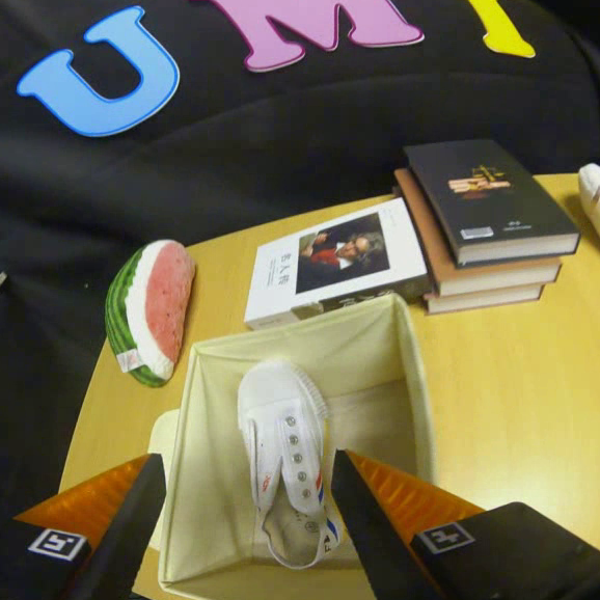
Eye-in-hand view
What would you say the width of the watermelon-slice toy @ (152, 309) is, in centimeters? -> 14.3 centimeters.
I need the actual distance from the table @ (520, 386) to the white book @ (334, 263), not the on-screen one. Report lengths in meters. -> 0.312 meters.
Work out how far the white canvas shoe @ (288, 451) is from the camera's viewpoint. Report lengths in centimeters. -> 29.1 centimeters.
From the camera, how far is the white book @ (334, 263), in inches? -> 18.1 inches.
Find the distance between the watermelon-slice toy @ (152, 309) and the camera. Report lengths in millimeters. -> 544 millimeters.
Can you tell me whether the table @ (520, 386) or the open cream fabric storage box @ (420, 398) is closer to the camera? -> The open cream fabric storage box.
